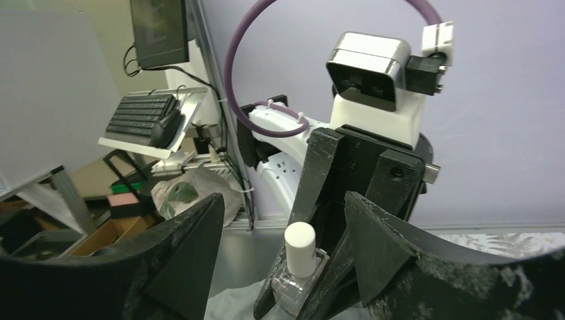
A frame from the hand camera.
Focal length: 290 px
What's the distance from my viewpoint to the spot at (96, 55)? 214.5 centimeters.
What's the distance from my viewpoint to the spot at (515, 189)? 69.4 centimeters.
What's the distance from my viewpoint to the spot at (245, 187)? 82.7 centimeters.
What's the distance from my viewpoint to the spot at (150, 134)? 70.5 centimeters.
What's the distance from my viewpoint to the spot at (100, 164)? 231.7 centimeters.
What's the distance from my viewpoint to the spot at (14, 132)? 167.9 centimeters.
